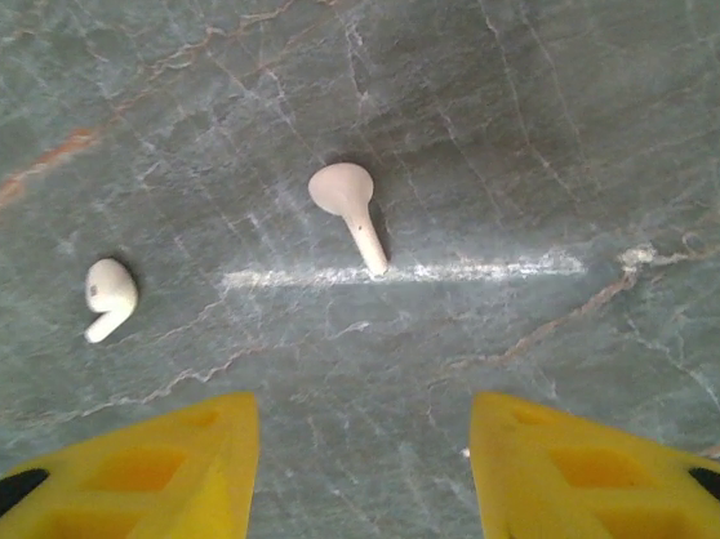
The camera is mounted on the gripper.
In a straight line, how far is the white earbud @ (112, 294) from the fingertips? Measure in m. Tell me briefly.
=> Close to 0.102 m.
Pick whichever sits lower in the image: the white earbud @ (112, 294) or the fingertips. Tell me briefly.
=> The fingertips are lower in the image.
